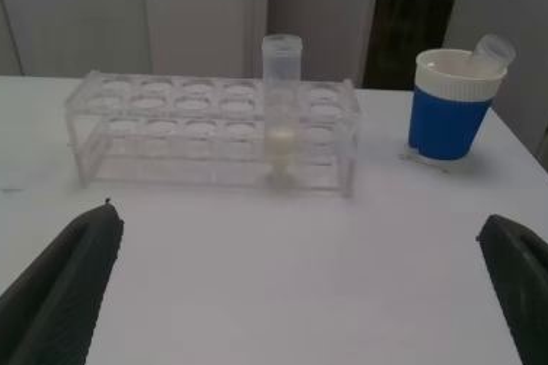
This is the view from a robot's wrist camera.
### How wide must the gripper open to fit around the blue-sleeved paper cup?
6.3 cm

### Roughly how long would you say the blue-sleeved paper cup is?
10.4 cm

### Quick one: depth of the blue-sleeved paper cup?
40.3 cm

